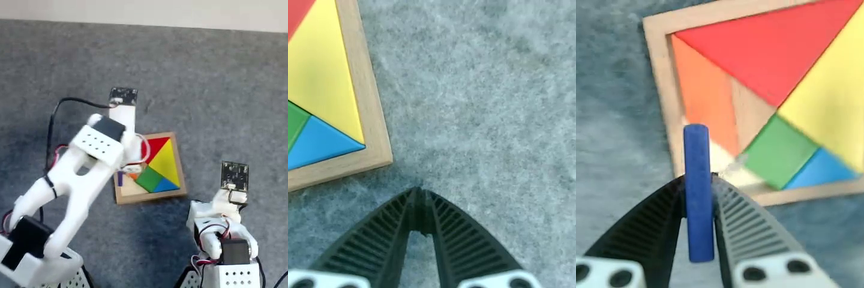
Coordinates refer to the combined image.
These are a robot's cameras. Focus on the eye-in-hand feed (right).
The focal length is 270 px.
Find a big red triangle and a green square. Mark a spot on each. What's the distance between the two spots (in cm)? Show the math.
Big red triangle: pixel (779, 47), depth ≈ 13.9 cm
Green square: pixel (779, 153), depth ≈ 15.7 cm
Gap in the image plane ≈ 5.5 cm
Depth gap = 15.7 − 13.9 = 1.8 cm
Straight-line distance = √(gap in the image plane² + depth gap²) = √(5.5² + 1.8²) = 5.8 cm
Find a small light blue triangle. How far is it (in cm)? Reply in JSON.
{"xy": [823, 170], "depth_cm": 16.1}
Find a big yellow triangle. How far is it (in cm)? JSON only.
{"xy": [834, 102], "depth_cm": 14.8}
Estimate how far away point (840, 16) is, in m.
0.14
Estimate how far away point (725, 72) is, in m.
0.14
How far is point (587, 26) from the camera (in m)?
0.14
